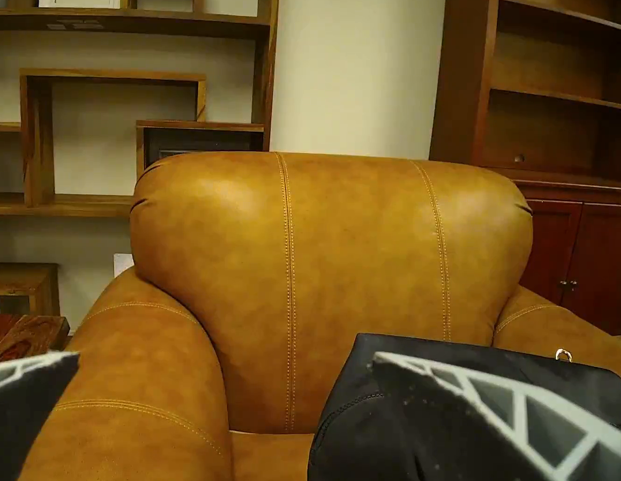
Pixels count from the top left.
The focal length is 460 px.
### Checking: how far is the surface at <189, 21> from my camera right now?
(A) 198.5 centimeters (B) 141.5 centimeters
(B) 141.5 centimeters

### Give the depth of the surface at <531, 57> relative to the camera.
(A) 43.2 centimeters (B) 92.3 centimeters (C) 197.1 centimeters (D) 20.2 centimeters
(C) 197.1 centimeters

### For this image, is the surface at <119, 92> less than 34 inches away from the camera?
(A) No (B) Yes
(A) No

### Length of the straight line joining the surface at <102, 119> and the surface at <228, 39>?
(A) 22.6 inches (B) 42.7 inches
(A) 22.6 inches

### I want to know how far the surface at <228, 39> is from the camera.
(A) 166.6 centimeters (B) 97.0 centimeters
(A) 166.6 centimeters

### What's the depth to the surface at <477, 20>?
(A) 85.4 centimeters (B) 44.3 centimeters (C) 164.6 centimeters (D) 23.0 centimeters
(C) 164.6 centimeters

